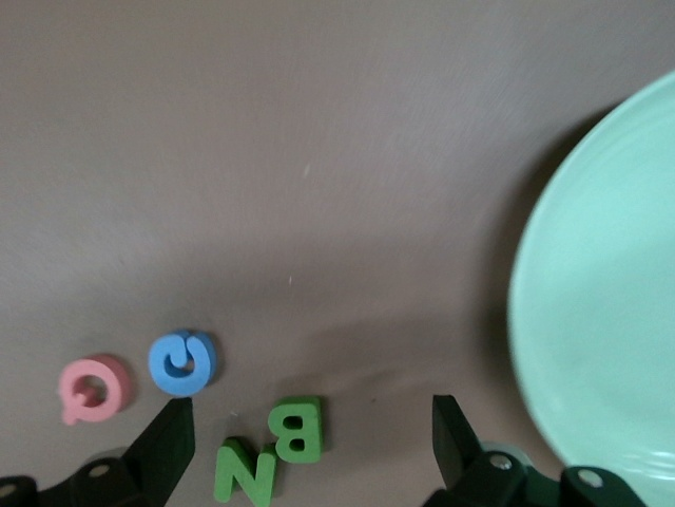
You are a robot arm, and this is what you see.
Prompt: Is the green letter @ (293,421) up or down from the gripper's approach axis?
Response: The gripper should go down.

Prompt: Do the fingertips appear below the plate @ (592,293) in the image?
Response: Yes.

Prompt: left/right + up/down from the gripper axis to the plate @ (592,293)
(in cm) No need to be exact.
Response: Go 13 centimetres to the right and 4 centimetres up.

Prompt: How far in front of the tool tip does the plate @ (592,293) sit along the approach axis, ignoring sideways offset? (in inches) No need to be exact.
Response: About 1 inch, forward only.

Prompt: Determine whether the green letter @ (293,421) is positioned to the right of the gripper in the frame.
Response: No

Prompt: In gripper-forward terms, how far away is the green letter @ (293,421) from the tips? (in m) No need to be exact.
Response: About 0.04 metres, forward only.

